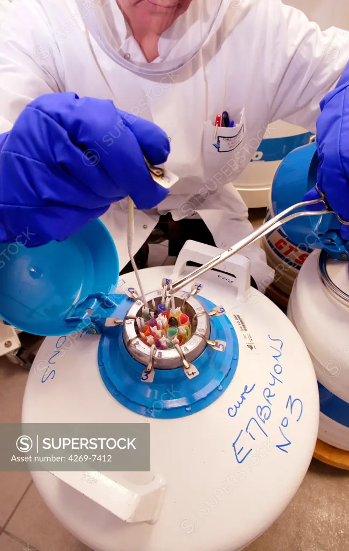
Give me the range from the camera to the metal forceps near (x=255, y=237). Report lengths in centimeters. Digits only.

54.5

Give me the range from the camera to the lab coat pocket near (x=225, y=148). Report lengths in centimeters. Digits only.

75.3

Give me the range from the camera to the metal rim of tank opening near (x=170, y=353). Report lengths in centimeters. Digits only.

53.0

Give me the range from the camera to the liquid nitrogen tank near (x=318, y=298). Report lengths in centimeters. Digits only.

67.3

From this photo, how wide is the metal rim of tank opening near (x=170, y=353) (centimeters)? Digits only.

11.6

